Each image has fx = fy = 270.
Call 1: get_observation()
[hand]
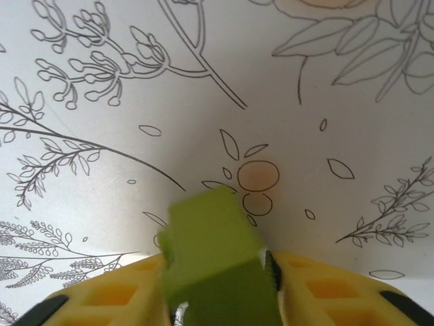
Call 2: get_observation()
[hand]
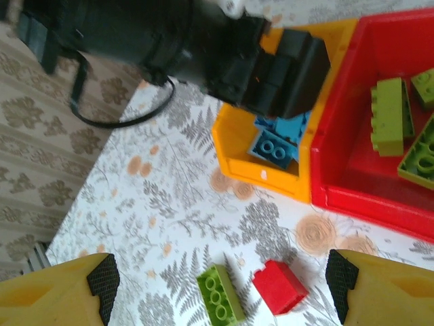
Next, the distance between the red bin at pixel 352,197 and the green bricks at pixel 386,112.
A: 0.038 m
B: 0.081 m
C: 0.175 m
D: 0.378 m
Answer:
B
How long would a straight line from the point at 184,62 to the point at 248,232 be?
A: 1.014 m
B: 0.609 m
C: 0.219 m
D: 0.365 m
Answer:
C
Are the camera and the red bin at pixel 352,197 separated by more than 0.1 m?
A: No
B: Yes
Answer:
B
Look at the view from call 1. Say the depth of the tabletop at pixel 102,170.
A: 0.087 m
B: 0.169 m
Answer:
A
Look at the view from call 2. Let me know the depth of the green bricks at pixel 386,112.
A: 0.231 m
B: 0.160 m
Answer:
A
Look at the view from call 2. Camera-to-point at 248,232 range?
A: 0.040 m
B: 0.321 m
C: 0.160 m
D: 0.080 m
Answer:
B
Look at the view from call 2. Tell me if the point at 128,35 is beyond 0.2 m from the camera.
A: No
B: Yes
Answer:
A
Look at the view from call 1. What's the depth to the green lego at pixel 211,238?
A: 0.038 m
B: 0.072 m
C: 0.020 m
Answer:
B
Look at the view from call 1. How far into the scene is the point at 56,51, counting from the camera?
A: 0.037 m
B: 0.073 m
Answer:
B
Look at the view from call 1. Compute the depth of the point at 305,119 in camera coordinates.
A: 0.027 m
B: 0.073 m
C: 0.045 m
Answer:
B
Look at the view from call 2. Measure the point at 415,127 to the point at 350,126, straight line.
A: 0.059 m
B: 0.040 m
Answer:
A
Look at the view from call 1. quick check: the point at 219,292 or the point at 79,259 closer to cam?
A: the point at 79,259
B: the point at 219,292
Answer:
B
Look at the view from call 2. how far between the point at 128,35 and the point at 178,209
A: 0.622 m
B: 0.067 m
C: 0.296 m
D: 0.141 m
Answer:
C
